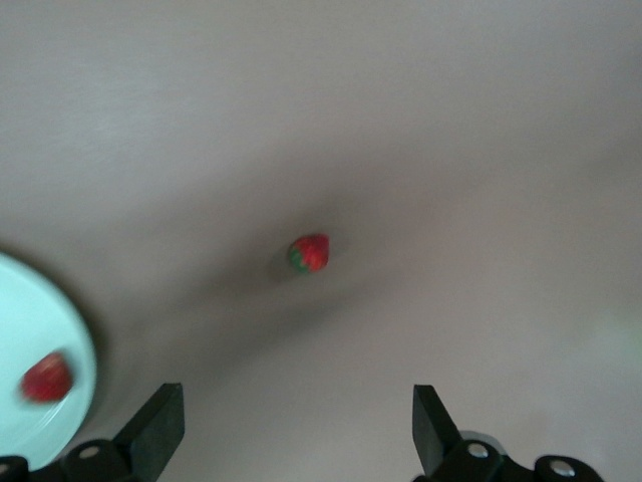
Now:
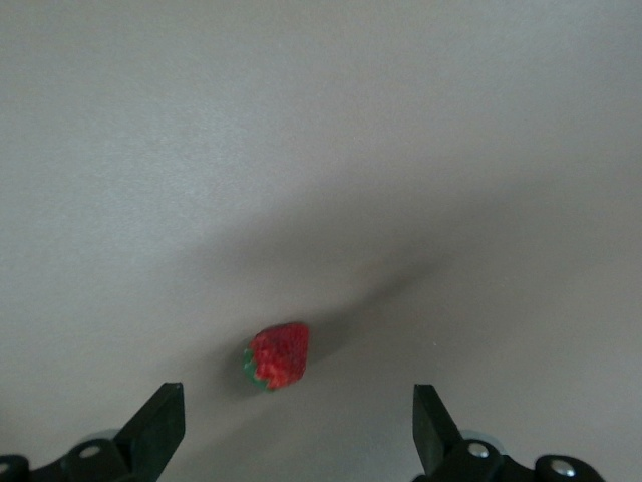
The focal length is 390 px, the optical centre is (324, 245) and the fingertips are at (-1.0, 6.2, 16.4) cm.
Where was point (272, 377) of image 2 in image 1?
[311, 264]
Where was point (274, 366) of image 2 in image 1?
[314, 256]
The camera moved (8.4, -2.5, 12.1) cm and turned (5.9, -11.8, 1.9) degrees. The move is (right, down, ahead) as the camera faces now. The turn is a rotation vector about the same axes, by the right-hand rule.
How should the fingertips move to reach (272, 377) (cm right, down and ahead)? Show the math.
Same point in image 1: (311, 264)
Lens distortion: small
With the camera's turn undone = (311, 264) rotated by (-5.9, 11.8, -1.9) degrees = (394, 304)
Parallax in x = 394 - 272 = 122 px
Pixels from centre = 394 - 324 = 70 px
Depth = (focal length × move right - pixels from centre × move ahead) / parallax = (390 × 8.4 - 70 × 12.1) / 122 = (3276 - 847) / 122 = 2429 / 122 = 19.9 cm
Right of the camera = (x - centre x) × depth / focal length = (272 - 324) × 19.9 / 390 = -2.7 cm
Down from the camera = (y - centre y) × depth / focal length = (377 - 245) × 19.9 / 390 = 6.7 cm
Offset = (right, down, depth) - fingertips = (-2.7, 6.7, 19.9) - (-1.0, 6.2, 16.4) = (-1.7, 0.5, 3.5) cm
Between the fingers? no
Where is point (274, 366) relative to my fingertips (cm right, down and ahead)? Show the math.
Same point in image 1: (314, 256)
Lens distortion: small
With the camera's turn undone = (314, 256) rotated by (-5.9, 11.8, -1.9) degrees = (396, 296)
Parallax in x = 396 - 274 = 122 px
Pixels from centre = 396 - 324 = 72 px
Depth = (focal length × move right - pixels from centre × move ahead) / parallax = (390 × 8.4 - 72 × 12.1) / 122 = (3276 - 871.2) / 122 = 2404.8 / 122 = 19.7 cm
Right of the camera = (x - centre x) × depth / focal length = (274 - 324) × 19.7 / 390 = -2.5 cm
Down from the camera = (y - centre y) × depth / focal length = (366 - 245) × 19.7 / 390 = 6.1 cm
Offset = (right, down, depth) - fingertips = (-2.5, 6.1, 19.7) - (-1.0, 6.2, 16.4) = (-1.5, -0.1, 3.3) cm
Between the fingers? no
